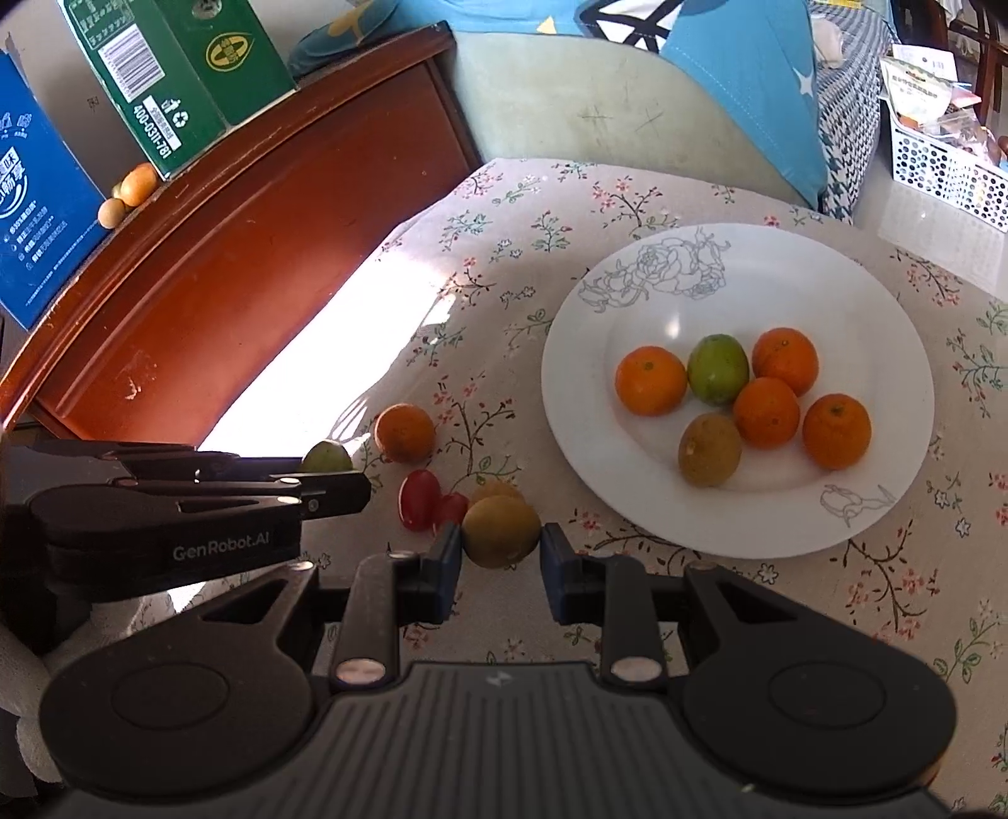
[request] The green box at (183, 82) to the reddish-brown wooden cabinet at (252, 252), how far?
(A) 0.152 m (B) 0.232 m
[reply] A
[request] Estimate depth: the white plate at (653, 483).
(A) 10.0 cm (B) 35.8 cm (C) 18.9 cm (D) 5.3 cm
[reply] C
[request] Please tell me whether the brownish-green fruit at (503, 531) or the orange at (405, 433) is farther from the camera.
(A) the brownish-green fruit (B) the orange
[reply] B
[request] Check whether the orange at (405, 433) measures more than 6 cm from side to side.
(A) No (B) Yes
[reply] A
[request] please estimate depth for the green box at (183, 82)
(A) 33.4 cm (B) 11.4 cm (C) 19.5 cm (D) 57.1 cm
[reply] C
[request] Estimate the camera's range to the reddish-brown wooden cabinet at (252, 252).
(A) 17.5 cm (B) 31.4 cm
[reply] B
